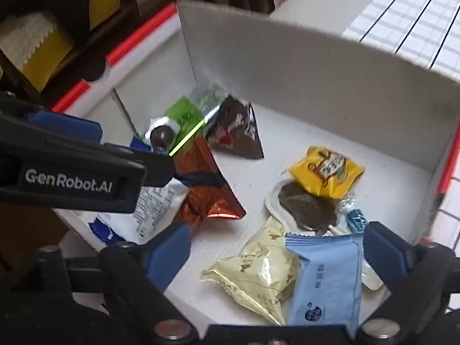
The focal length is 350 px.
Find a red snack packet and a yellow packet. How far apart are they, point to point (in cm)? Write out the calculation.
Red snack packet: pixel (210, 198), depth ~ 26.2 cm
Yellow packet: pixel (323, 172), depth ~ 27.6 cm
Difference across the image ~ 8.9 cm
Depth difference = 27.6 - 26.2 = 1.4 cm
Total distance = sqrt(difference across the image**2 + depth difference**2) = sqrt(8.9**2 + 1.4**2) = 9.0 cm
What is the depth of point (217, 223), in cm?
28.7
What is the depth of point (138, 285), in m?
0.070
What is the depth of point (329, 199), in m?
0.277
